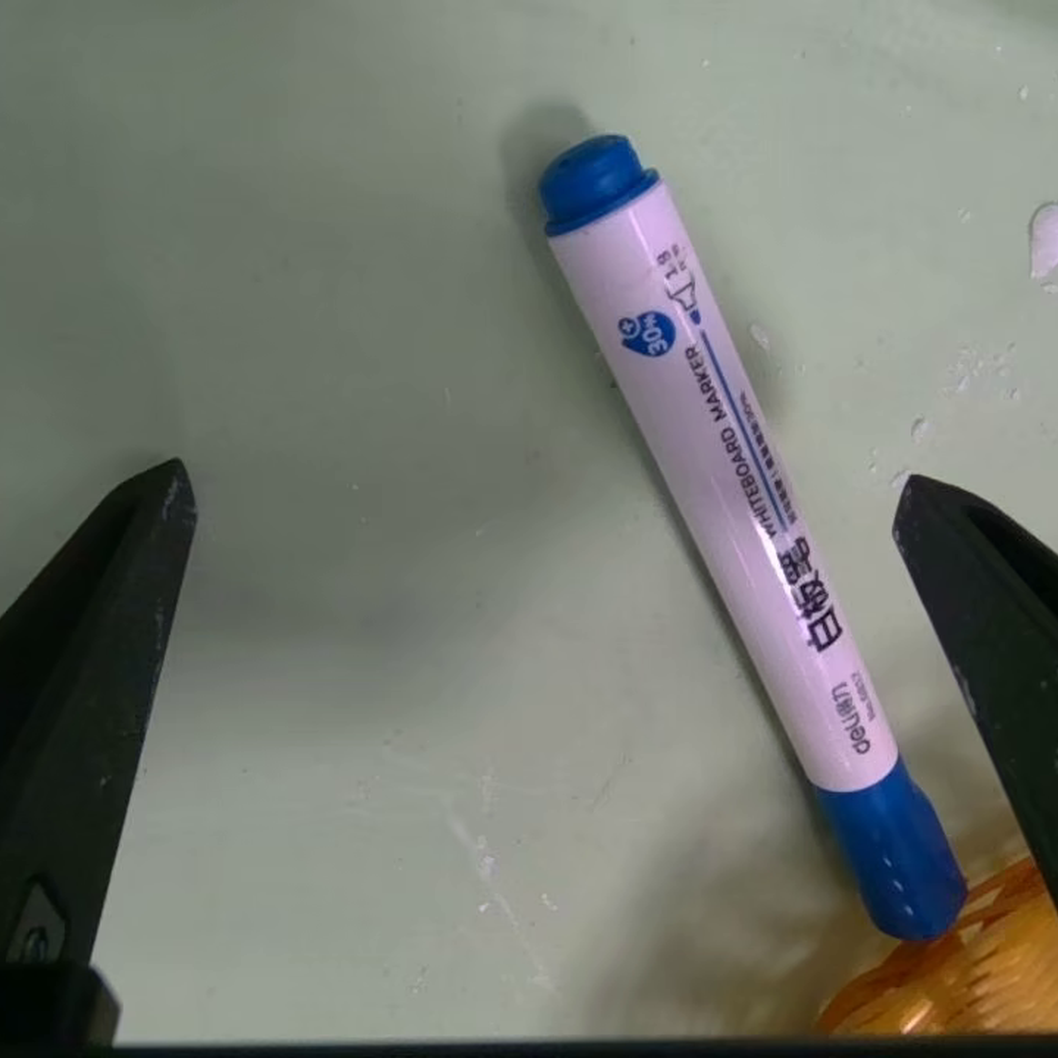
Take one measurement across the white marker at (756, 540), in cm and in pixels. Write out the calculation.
Real size ≈ 1.5 cm
Endpoints: (704, 563), (802, 521)
Apparent size = sqrt((802 - 704)^2 + (563 - 521)^2) = 107 px
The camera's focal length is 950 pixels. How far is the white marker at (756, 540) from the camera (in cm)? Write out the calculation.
Depth = focal length * real size / apparent size = 950 * 1.5 / 107 = 13.3 cm
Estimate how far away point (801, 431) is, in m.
0.149
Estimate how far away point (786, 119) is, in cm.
13.5
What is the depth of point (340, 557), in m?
0.135
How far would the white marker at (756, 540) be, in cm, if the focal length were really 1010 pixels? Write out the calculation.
Depth = focal length * real size / apparent size = 1010 * 1.5 / 107 = 14.2 cm
